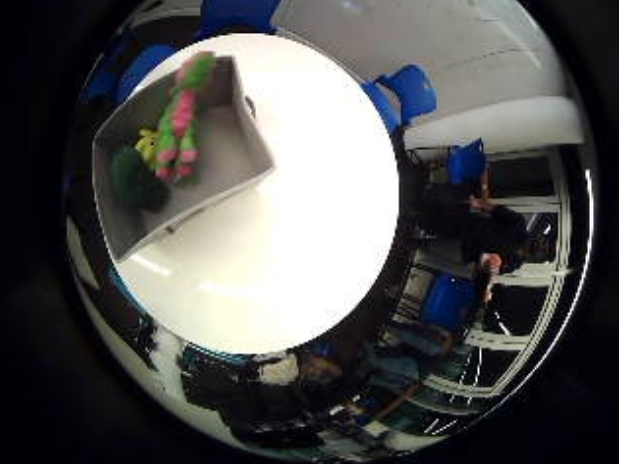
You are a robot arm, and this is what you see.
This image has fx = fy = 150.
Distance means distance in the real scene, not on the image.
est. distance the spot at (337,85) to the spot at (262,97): 29.4cm
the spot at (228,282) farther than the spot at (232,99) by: 12.9cm
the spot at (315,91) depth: 33.3cm
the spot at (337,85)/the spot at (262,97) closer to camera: The spot at (262,97)
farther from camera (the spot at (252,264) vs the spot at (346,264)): The spot at (346,264)
